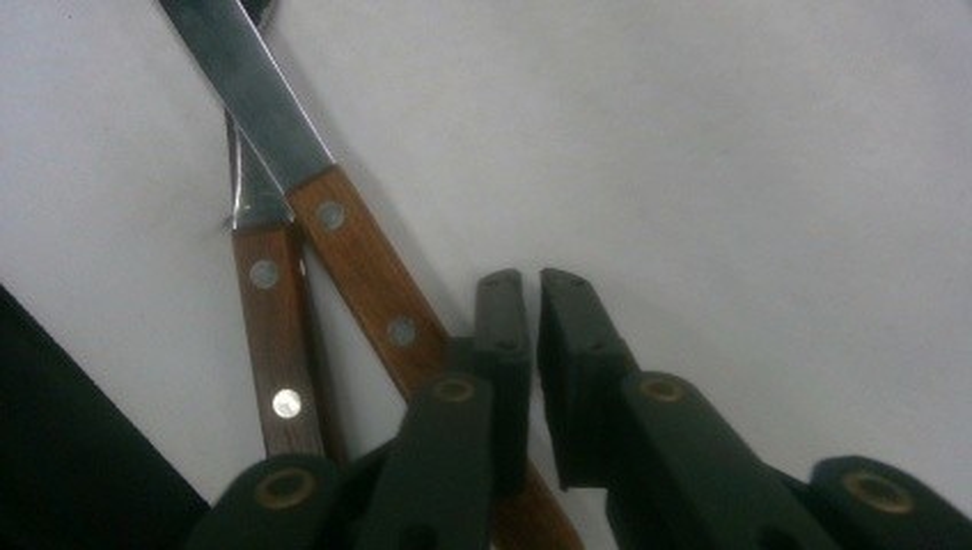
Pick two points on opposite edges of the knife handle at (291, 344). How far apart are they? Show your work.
Real span ≈ 1.4 cm
Endpoints: (250, 354), (319, 339)
Span in pixels = √((319 − 250)² + (354 − 339)²) = 71 px
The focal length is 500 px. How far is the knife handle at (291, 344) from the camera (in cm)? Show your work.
Depth = focal length × real span / span in pixels = 500 × 1.4 / 71 = 9.9 cm
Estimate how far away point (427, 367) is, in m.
0.091
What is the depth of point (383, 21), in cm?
11.5
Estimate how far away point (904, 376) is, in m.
0.118
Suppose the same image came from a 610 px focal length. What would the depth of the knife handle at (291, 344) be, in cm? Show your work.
Depth = focal length × real span / span in pixels = 610 × 1.4 / 71 = 12.0 cm
